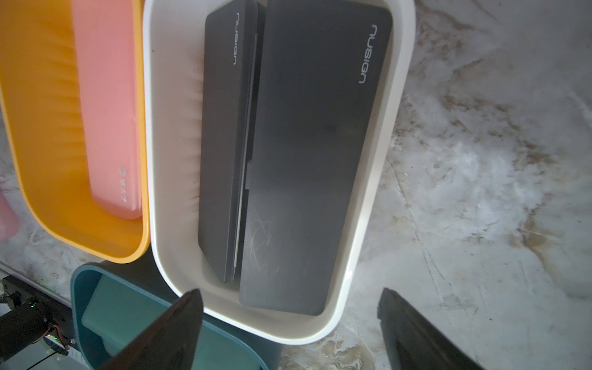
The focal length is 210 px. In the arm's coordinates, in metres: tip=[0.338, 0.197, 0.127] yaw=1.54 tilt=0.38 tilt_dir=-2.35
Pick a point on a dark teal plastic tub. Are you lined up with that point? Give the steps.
Dark teal plastic tub: pixel (146, 283)
Where the gripper would land: (314, 245)
Gap right in the image ≈ -0.162 m
Gap up in the image ≈ -0.061 m
Image right, in the arm's axes = (cos(yaw), sin(yaw)) = (cos(1.54), sin(1.54)) = (0.031, 1.000)
Image up, in the arm's axes = (-sin(yaw), cos(yaw)) = (-1.000, 0.031)
Move = gap right · image right + gap up · image up = -0.162 · (0.031, 1.000) + (-0.061) · (-1.000, 0.031) = (0.056, -0.164) m
Target = tip + move = (0.338, 0.197) + (0.056, -0.164) = (0.394, 0.033) m
Length of the move = √(0.056² + (-0.164)²) = 0.173 m
Lined up (within 0.02 m)? 0.173 ≥ 0.02, so no
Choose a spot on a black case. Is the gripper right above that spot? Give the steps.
Black case: pixel (321, 70)
Where the gripper would land: (314, 245)
Gap right in the image ≈ 0.003 m
Gap up in the image ≈ 0.103 m
Image right, in the arm's axes = (cos(yaw), sin(yaw)) = (cos(1.54), sin(1.54)) = (0.031, 1.000)
Image up, in the arm's axes = (-sin(yaw), cos(yaw)) = (-1.000, 0.031)
Move = gap right · image right + gap up · image up = 0.003 · (0.031, 1.000) + 0.103 · (-1.000, 0.031) = (-0.103, 0.006) m
Target = tip + move = (0.338, 0.197) + (-0.103, 0.006) = (0.235, 0.203) m
Length of the move = √((-0.103)² + 0.006²) = 0.103 m
Lined up (within 0.02 m)? 0.103 ≥ 0.02, so no
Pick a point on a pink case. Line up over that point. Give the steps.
Pink case: pixel (103, 18)
Where the gripper would land: (314, 245)
Gap right in the image ≈ -0.203 m
Gap up in the image ≈ 0.167 m
Image right, in the arm's axes = (cos(yaw), sin(yaw)) = (cos(1.54), sin(1.54)) = (0.031, 1.000)
Image up, in the arm's axes = (-sin(yaw), cos(yaw)) = (-1.000, 0.031)
Move = gap right · image right + gap up · image up = -0.203 · (0.031, 1.000) + 0.167 · (-1.000, 0.031) = (-0.173, -0.198) m
Target = tip + move = (0.338, 0.197) + (-0.173, -0.198) = (0.165, -0.001) m
Length of the move = √((-0.173)² + (-0.198)²) = 0.263 m
Lined up before the move (within 0.02 m)? 0.263 ≥ 0.02, so no
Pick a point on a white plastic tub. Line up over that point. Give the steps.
White plastic tub: pixel (173, 18)
Where the gripper would land: (314, 245)
Gap right in the image ≈ -0.102 m
Gap up in the image ≈ 0.143 m
Image right, in the arm's axes = (cos(yaw), sin(yaw)) = (cos(1.54), sin(1.54)) = (0.031, 1.000)
Image up, in the arm's axes = (-sin(yaw), cos(yaw)) = (-1.000, 0.031)
Move = gap right · image right + gap up · image up = -0.102 · (0.031, 1.000) + 0.143 · (-1.000, 0.031) = (-0.146, -0.098) m
Target = tip + move = (0.338, 0.197) + (-0.146, -0.098) = (0.192, 0.099) m
Length of the move = √((-0.146)² + (-0.098)²) = 0.176 m
Lined up before the move (within 0.02 m)? 0.176 ≥ 0.02, so no
